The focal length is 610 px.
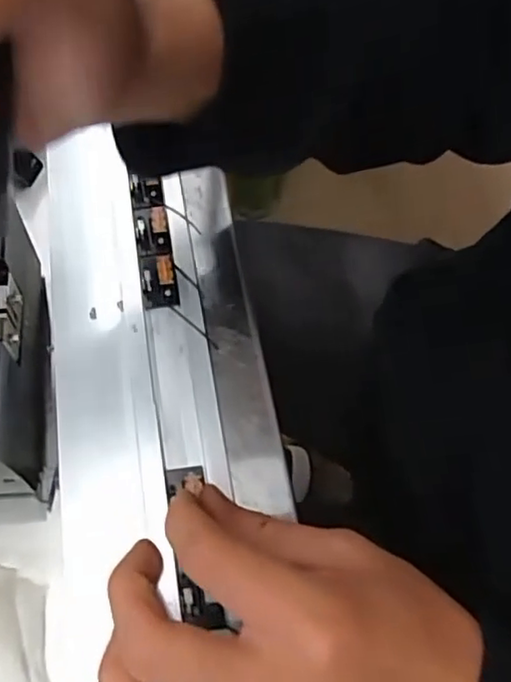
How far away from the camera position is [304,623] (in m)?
0.20

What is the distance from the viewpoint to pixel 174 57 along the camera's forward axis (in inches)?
7.59

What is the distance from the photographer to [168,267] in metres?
0.31

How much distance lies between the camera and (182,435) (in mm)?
289

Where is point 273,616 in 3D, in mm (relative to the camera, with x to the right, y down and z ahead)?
(4, 85, 206)

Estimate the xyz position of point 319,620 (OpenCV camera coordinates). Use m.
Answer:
(0.018, 0.084, 0.203)

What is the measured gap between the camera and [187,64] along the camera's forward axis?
20.0cm

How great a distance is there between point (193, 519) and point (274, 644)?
49mm

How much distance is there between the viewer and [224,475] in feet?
0.93

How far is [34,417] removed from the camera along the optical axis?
299 millimetres

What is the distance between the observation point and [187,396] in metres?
0.30

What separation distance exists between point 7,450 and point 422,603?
0.19 metres

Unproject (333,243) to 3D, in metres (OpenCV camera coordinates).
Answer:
(0.061, -0.084, 0.525)

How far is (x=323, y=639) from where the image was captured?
0.655 feet

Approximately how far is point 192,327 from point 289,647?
5.93 inches

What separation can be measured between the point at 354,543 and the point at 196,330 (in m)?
0.12
